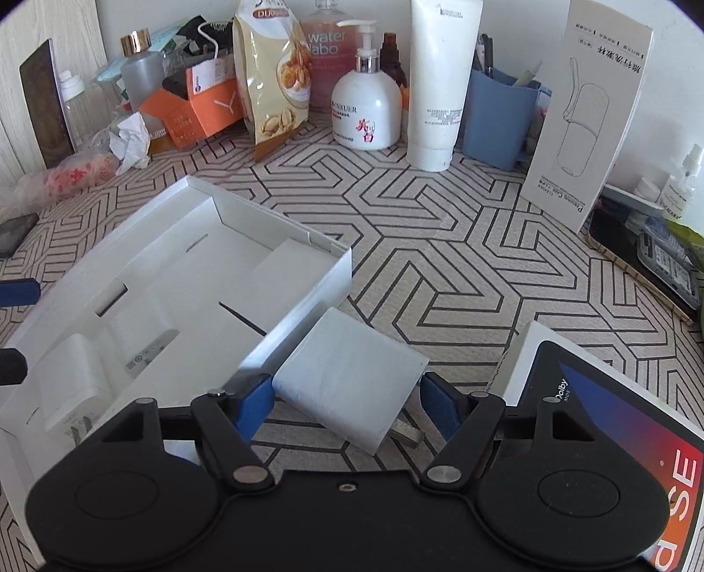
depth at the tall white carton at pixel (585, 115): 176 millimeters
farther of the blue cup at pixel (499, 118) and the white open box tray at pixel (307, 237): the blue cup
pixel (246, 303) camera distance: 171 millimeters
